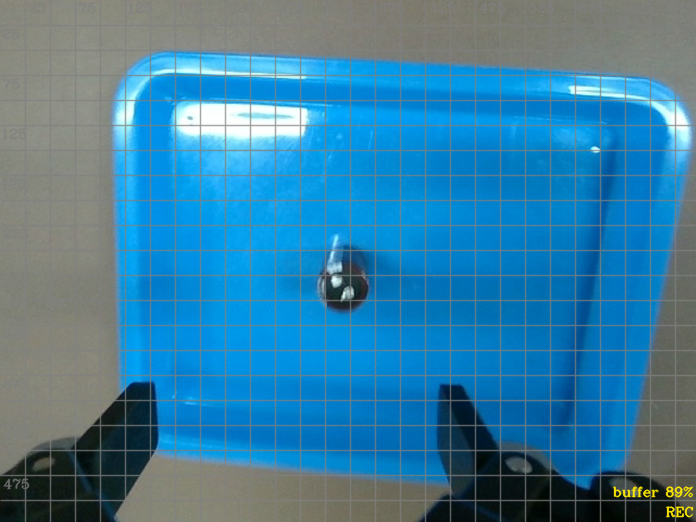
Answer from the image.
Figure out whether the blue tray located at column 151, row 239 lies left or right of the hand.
left
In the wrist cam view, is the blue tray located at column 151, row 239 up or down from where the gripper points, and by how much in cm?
4.3 up
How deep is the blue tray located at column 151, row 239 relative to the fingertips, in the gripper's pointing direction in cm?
15.1
